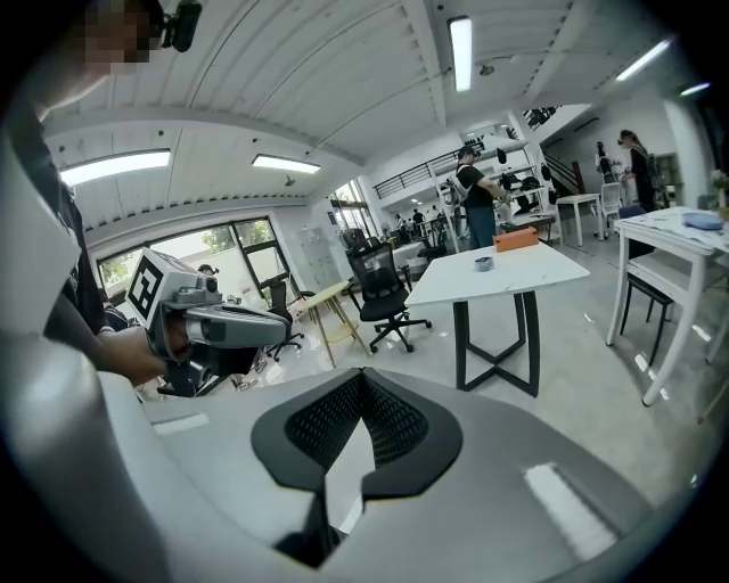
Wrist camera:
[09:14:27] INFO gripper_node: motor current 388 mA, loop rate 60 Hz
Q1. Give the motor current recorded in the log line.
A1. 388 mA

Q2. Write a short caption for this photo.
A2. Gripper's view of a busy white workspace

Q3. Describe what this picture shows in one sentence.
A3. A fisheye view from a gripper shows a bright, white workshop-like room with tables, office chairs and several people, one of them close by on the left beside a handheld device with a square black-and-white marker.

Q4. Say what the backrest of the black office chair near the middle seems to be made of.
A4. It seems to be made of black mesh.

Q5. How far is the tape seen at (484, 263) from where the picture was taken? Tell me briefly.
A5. Around 67cm.

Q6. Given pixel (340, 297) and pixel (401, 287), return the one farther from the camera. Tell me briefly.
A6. pixel (340, 297)

